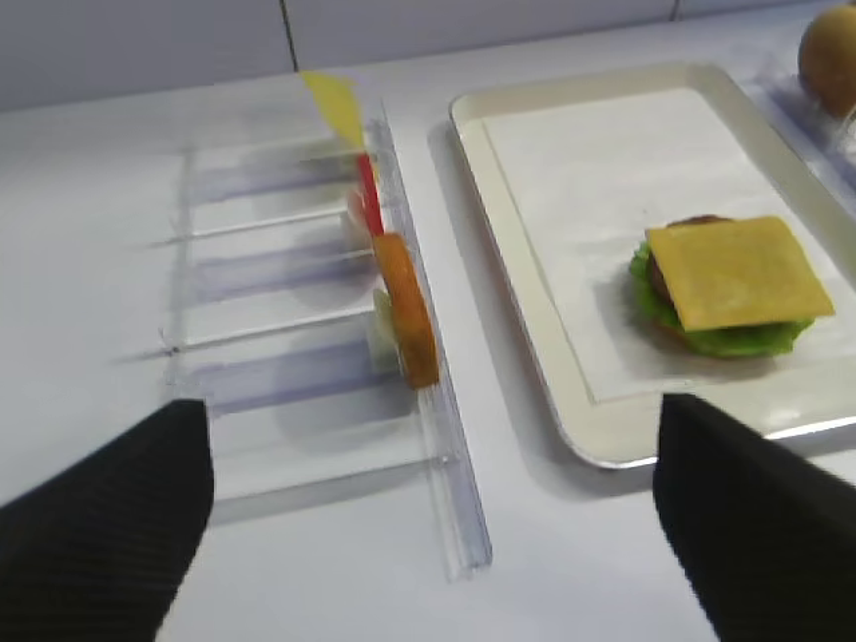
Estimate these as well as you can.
The orange-yellow cheese slice seen at (737, 272), relative to the gripper: left side or right side? right
How much further along its pointing direction must the tool tip go to reach the level of the orange-yellow cheese slice seen at (737, 272) in mm? 285mm
